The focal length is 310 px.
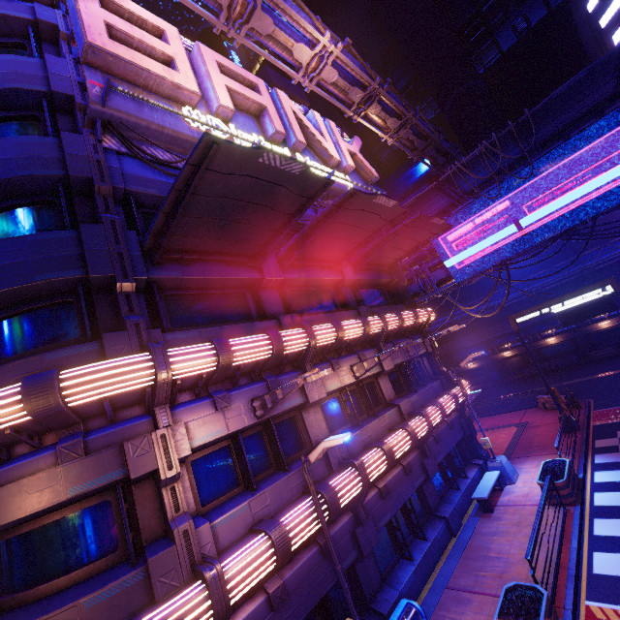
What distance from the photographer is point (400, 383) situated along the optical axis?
15930 millimetres

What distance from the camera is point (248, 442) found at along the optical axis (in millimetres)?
9250

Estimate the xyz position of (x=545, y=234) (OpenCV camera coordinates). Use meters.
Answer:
(14.32, -4.56, 18.81)

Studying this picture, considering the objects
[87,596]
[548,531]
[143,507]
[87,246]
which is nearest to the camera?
[87,596]

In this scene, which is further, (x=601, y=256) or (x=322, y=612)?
(x=601, y=256)

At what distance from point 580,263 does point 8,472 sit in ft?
153

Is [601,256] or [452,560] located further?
[601,256]

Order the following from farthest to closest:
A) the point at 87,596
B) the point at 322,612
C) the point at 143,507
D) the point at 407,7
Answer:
the point at 407,7 > the point at 322,612 > the point at 143,507 > the point at 87,596

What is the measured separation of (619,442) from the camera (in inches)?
596

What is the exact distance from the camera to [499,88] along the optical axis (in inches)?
2547

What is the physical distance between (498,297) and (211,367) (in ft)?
138

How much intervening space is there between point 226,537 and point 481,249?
21440mm

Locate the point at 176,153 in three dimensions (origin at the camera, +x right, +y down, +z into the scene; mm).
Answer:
(-4680, -5496, 10891)

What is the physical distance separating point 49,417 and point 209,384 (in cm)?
335

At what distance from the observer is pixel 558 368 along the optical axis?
112 ft

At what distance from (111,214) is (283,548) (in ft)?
31.1

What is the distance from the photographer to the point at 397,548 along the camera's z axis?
36.3 ft

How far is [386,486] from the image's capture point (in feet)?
36.2

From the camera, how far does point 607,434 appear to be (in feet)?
53.5

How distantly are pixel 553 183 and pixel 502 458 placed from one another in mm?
15485

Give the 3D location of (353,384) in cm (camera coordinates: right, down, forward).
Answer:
(179, 307, 1286)

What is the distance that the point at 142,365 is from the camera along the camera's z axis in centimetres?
675

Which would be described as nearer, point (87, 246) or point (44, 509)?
point (44, 509)
